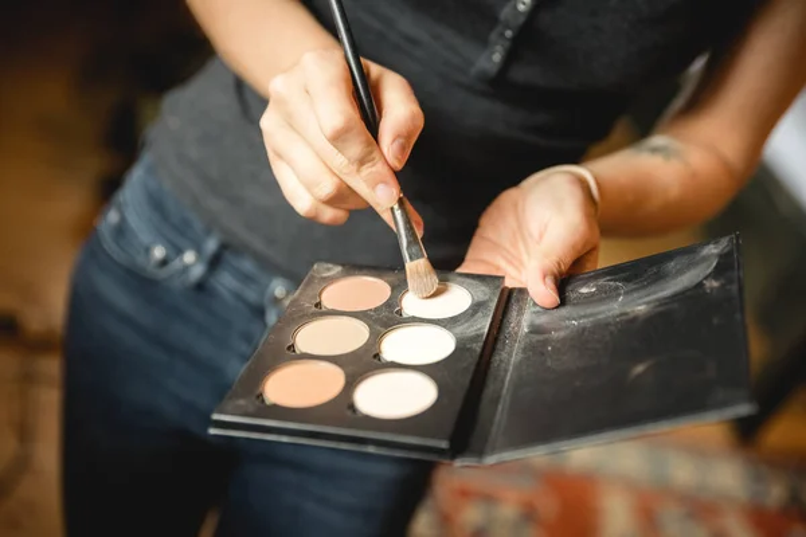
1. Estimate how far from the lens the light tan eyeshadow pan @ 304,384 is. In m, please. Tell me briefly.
About 0.503 m from the camera.
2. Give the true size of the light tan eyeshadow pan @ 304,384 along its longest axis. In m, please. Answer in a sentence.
I'd guess 0.036 m.
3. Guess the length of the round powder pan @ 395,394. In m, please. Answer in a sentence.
It's 0.037 m long.
